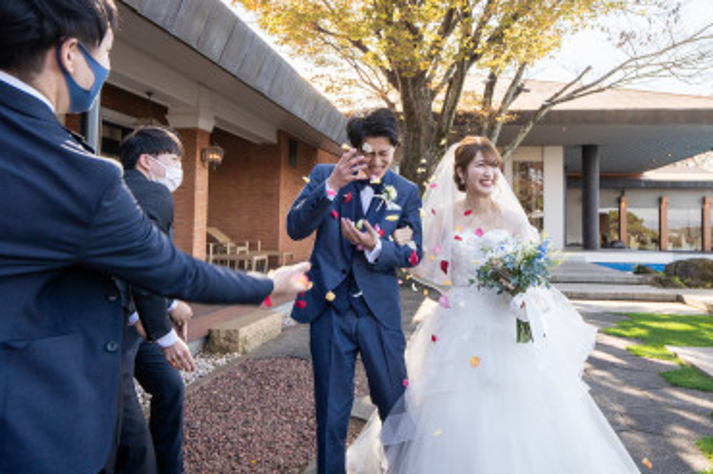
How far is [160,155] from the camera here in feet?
10.1

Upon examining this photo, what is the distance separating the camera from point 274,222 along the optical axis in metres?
15.5

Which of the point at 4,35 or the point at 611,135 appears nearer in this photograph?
the point at 4,35

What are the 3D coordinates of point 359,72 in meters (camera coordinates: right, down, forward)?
(0.08, -3.26, 10.55)

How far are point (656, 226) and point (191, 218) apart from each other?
77.7ft

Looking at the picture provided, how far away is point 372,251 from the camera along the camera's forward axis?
2.70 m

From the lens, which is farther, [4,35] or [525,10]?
[525,10]

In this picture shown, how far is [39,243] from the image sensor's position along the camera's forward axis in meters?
1.21

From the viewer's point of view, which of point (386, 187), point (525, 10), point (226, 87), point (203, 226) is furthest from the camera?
point (203, 226)

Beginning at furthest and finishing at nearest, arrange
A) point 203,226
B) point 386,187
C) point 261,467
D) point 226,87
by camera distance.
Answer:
point 203,226 → point 226,87 → point 261,467 → point 386,187

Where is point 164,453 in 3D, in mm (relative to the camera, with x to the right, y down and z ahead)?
(-1061, 1205, 3304)

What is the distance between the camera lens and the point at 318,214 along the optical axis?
278cm

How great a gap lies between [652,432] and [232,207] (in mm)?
13223

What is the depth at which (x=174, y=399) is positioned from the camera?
3192 mm

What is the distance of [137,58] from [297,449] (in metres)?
6.49

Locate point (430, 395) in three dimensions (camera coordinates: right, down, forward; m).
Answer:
(0.38, 0.79, 2.79)

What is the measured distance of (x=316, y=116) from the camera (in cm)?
1263

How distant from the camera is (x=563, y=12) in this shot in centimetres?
758

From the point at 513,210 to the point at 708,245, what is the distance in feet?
93.1

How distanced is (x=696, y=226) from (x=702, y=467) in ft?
92.0

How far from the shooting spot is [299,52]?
940cm

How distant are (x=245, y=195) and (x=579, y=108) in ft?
33.6
